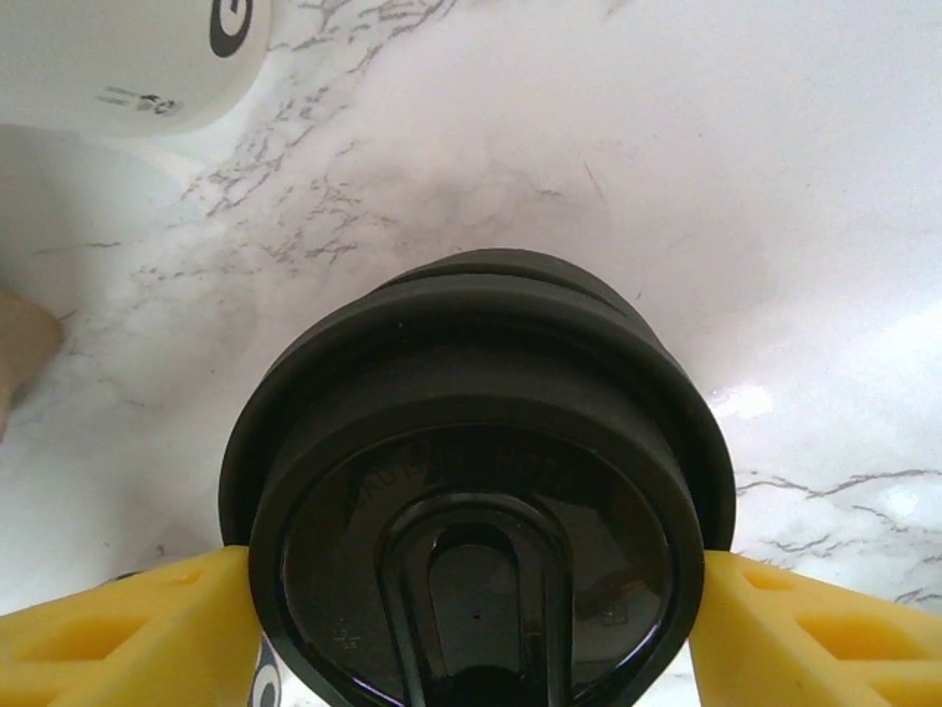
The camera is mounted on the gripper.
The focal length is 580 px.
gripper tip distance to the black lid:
2 centimeters.
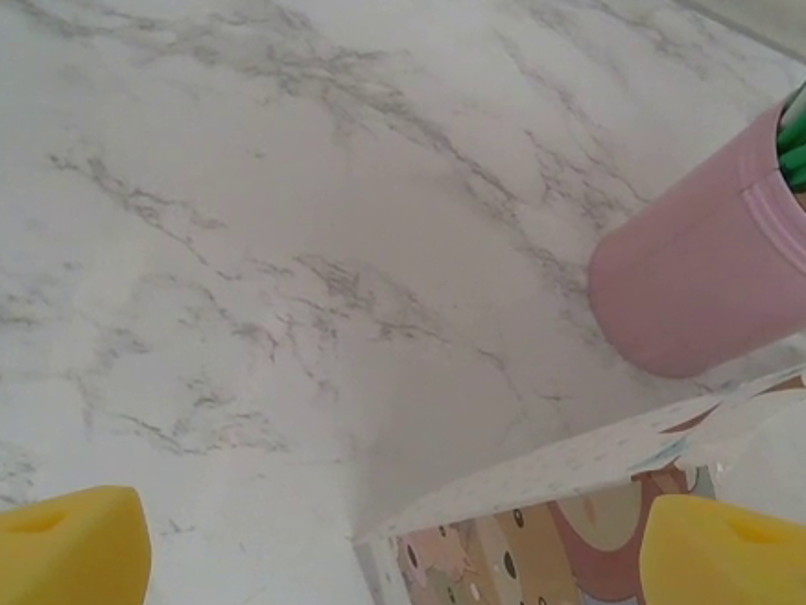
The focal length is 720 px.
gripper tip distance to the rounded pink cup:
31 centimeters.
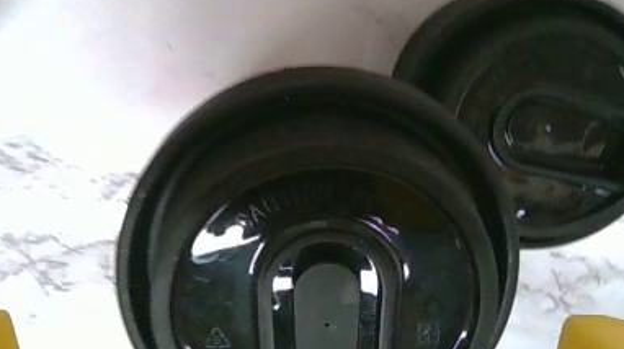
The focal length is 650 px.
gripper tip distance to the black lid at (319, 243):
3 centimeters.
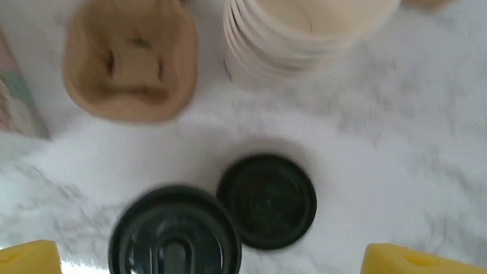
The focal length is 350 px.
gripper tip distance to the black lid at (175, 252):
14 centimeters.
